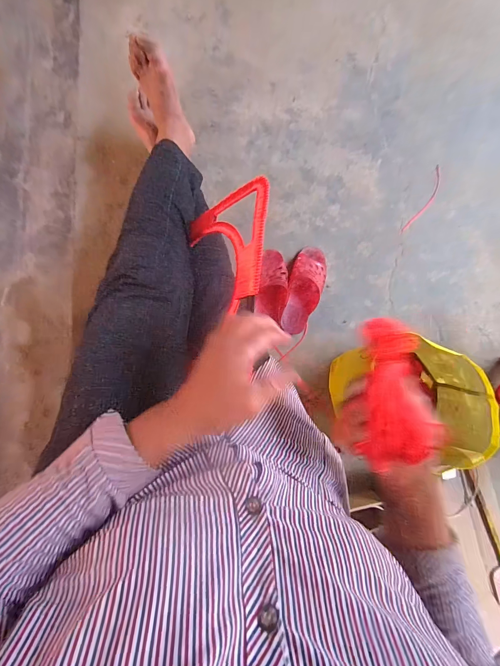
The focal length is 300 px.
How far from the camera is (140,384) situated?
38.8cm

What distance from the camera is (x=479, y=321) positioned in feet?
2.641

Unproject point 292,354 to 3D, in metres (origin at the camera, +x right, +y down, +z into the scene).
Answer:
(0.108, 0.056, 0.768)

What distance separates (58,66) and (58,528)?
1.109 m

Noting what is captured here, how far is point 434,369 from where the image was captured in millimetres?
681

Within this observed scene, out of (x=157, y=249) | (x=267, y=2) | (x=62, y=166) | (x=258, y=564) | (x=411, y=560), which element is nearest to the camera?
(x=258, y=564)

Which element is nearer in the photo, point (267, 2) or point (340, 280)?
point (340, 280)

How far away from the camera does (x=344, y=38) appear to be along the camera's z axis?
882mm

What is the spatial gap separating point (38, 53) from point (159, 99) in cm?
53.9

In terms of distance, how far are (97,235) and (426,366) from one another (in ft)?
2.865

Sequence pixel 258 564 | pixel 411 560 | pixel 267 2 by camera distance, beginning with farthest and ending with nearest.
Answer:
pixel 267 2
pixel 411 560
pixel 258 564

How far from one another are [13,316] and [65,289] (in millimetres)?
153

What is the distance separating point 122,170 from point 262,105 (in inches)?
16.62

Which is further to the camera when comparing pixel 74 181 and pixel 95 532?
pixel 74 181

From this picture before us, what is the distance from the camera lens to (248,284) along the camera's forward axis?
1.332ft

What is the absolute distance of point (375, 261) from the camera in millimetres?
818

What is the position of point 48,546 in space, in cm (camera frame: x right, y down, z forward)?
(-16.0, 17.0, 23.8)

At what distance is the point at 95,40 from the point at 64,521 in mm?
1138

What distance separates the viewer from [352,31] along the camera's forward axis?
88.8 centimetres

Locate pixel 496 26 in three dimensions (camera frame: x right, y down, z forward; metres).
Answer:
(0.763, -0.950, 0.928)

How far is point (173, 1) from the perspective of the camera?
2.769 feet

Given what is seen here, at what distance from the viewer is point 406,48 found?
0.900 metres

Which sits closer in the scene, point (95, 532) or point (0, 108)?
point (95, 532)
